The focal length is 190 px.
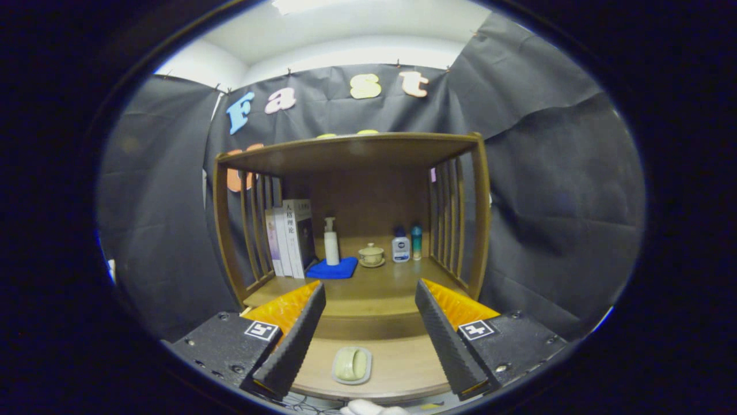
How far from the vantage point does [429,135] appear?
0.296 metres

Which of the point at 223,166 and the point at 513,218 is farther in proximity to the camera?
the point at 513,218

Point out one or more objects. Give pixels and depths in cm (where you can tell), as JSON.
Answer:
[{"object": "pale oval handle", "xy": [350, 365]}, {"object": "shelf board", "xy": [356, 151], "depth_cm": 38.4}, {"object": "white pump bottle", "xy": [331, 241], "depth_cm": 60.1}, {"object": "saucer", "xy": [375, 265], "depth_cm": 57.8}, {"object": "blue cloth", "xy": [334, 268], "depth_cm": 54.6}, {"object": "brown wooden cabinet", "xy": [478, 190], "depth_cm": 31.4}]

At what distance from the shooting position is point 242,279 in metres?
0.334

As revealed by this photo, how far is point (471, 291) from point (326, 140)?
454 mm

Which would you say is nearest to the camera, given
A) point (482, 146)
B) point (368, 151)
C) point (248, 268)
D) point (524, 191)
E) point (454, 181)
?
point (482, 146)

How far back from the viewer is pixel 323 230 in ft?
2.110

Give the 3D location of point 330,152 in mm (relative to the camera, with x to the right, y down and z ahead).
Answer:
(-92, -140, 369)

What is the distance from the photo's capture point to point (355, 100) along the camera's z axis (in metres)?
0.965

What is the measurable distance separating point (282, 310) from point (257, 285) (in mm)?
442

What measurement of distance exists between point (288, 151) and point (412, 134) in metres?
0.239

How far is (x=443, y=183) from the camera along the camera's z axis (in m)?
0.503

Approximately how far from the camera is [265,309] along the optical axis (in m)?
0.081

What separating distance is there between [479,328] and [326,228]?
59.1cm

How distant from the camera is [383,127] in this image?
38.40 inches

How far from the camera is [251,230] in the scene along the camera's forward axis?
44.8 cm

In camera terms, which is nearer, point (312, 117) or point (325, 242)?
point (325, 242)

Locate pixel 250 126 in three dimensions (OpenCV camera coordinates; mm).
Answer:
(-806, -627, 880)
